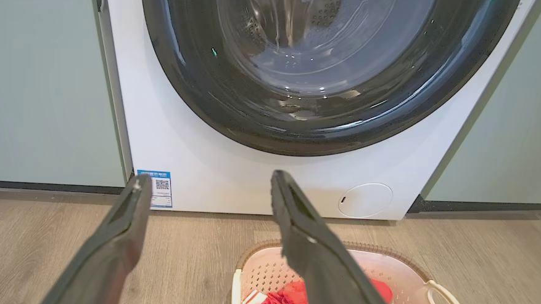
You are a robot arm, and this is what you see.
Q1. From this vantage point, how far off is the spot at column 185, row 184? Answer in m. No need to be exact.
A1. 0.61 metres

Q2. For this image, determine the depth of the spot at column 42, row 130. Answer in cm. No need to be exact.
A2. 49 centimetres

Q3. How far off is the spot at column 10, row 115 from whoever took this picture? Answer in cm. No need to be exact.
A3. 46 centimetres

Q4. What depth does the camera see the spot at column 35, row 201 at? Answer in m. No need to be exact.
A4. 0.64 metres

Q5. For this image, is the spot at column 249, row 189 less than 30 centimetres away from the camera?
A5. no

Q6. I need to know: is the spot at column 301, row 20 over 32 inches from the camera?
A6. no

